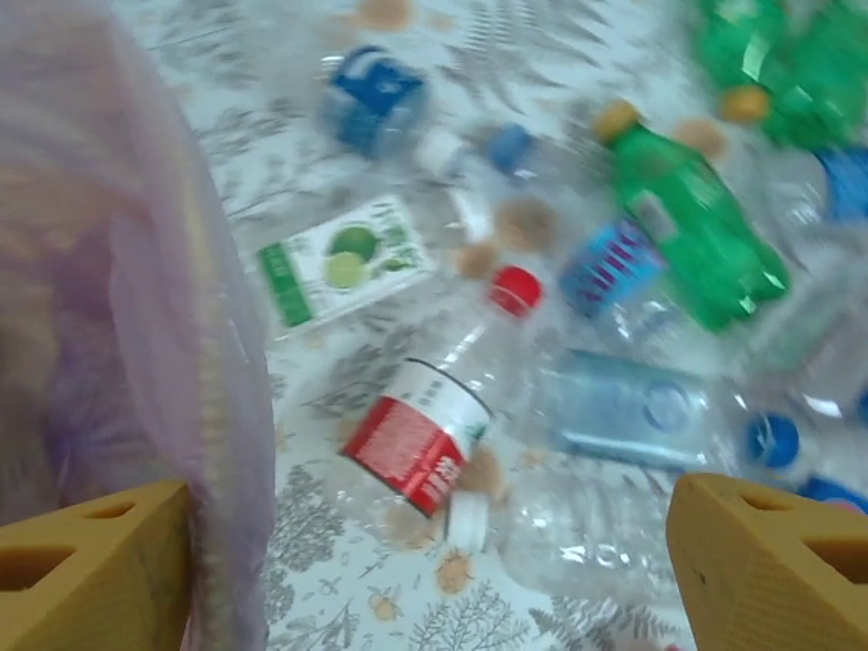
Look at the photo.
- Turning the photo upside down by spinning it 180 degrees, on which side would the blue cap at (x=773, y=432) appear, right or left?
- Left.
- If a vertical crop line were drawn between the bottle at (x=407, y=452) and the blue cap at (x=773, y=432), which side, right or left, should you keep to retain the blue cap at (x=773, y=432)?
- Right.
